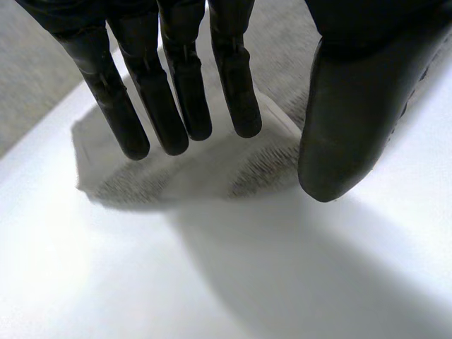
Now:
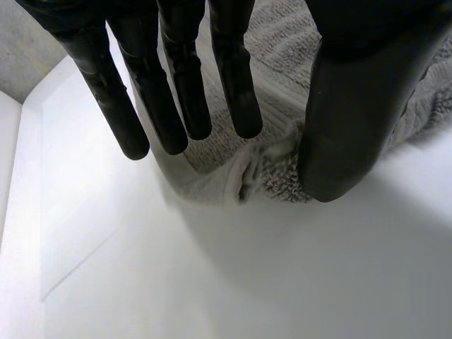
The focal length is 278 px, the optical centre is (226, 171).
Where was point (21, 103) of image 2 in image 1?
out of view
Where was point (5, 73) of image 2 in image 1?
out of view
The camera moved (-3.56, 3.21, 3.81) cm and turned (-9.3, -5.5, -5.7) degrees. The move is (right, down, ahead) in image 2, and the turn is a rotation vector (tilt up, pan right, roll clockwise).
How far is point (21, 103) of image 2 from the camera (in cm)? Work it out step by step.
In image 1: out of view, so can't triangulate
Depth ≈ 58.2 cm
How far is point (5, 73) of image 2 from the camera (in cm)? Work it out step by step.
In image 1: out of view, so can't triangulate
Depth ≈ 54.8 cm
